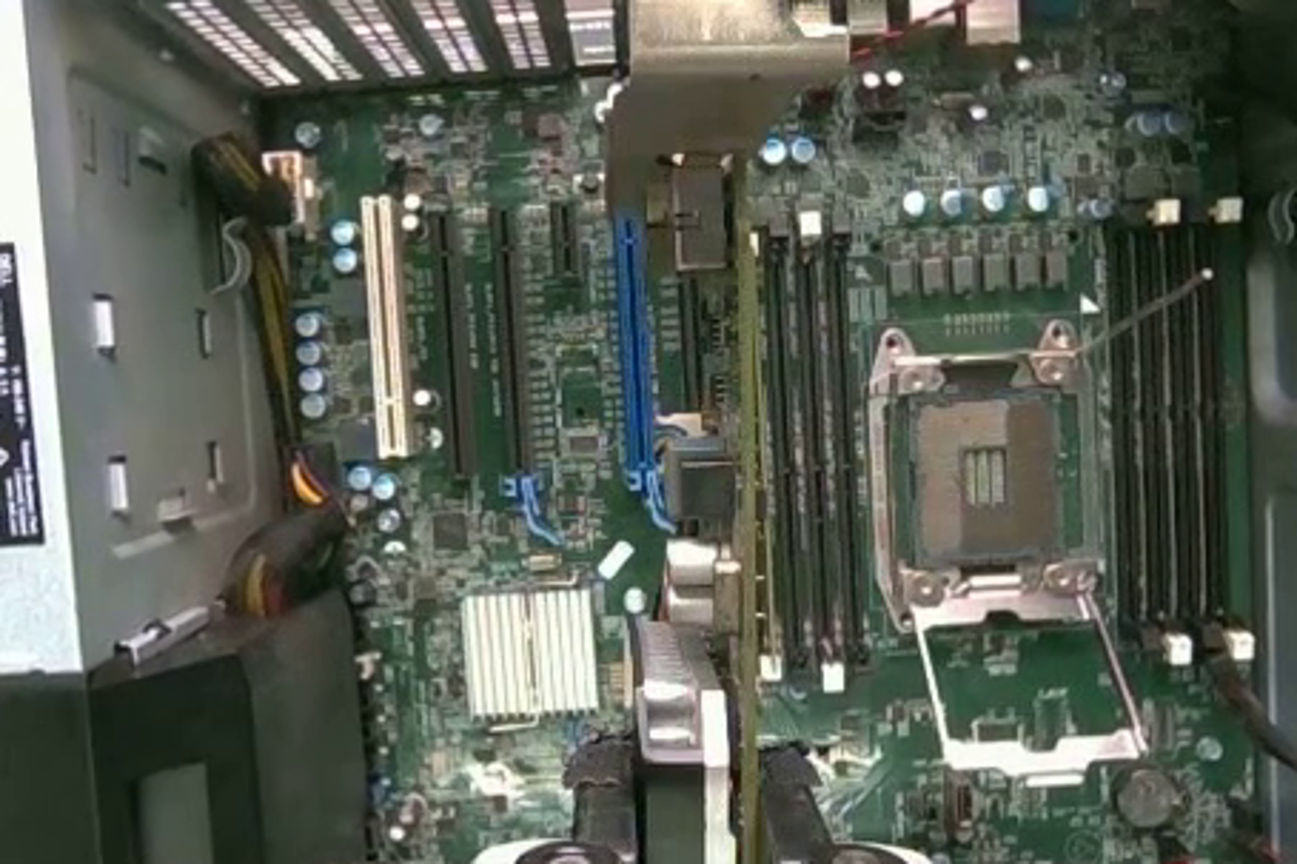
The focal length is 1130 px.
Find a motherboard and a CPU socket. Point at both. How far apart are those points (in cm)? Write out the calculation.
Motherboard: pixel (1001, 320), depth ≈ 37.7 cm
CPU socket: pixel (982, 528), depth ≈ 37.9 cm
Gap in the image plane ≈ 7.0 cm
Depth gap = 37.9 - 37.7 = 0.2 cm
Straight-line distance = sqrt(gap in the image plane^2 + depth gap^2) = sqrt(7.0^2 + 0.2^2) = 7.0 cm
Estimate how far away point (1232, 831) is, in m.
0.385
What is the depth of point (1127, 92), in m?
0.374
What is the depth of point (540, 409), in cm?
38.0
